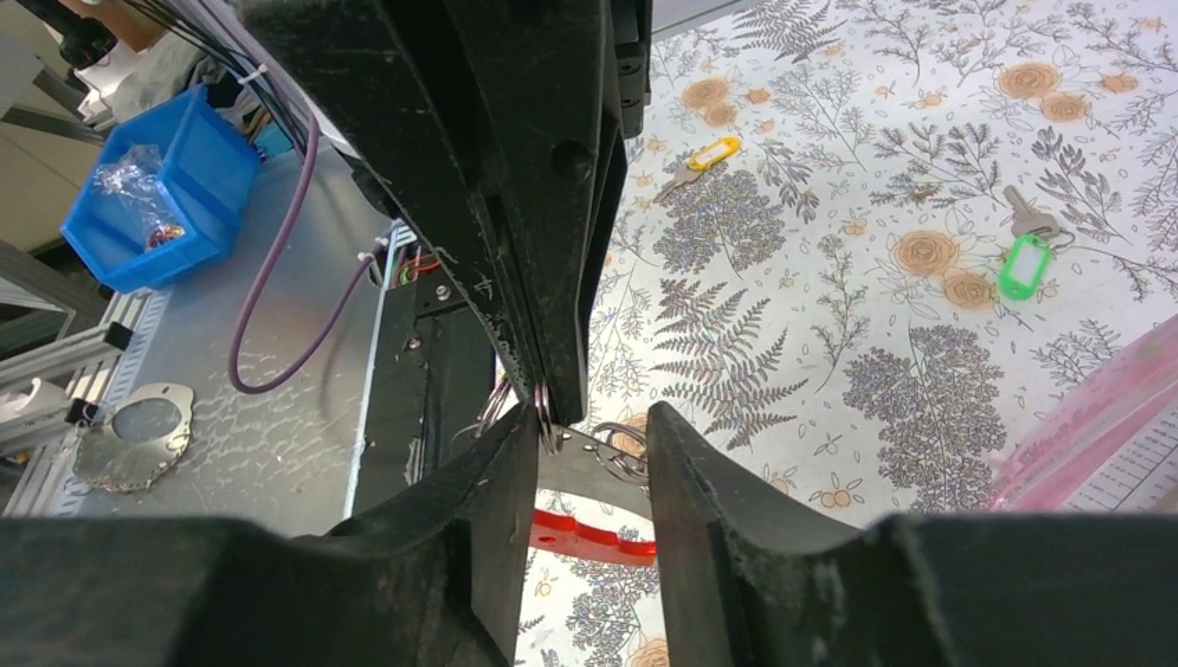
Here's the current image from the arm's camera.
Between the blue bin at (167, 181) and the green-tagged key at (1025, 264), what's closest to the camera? the green-tagged key
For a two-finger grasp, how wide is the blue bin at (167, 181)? 0.248 m
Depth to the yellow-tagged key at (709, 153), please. 0.542 m
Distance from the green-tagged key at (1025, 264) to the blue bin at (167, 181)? 0.835 m
